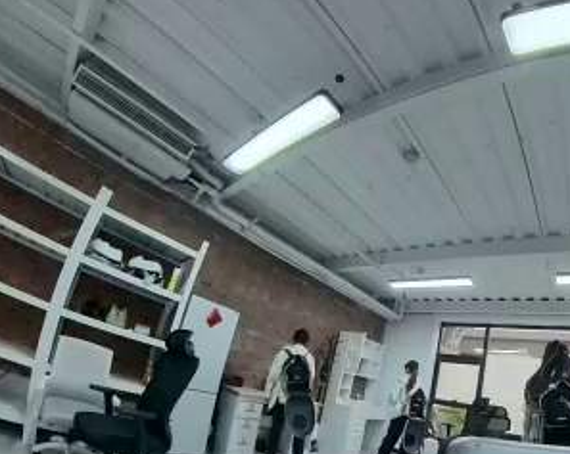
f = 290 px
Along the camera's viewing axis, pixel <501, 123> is 1.67 m out.
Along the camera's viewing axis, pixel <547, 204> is 1.92 m out.
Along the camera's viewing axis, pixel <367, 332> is 5.11 m out.
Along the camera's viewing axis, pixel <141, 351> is 2.92 m out.
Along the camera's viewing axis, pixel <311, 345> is 4.26 m out.
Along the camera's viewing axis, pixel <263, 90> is 2.39 m out.
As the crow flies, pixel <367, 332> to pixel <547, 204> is 4.02 m.
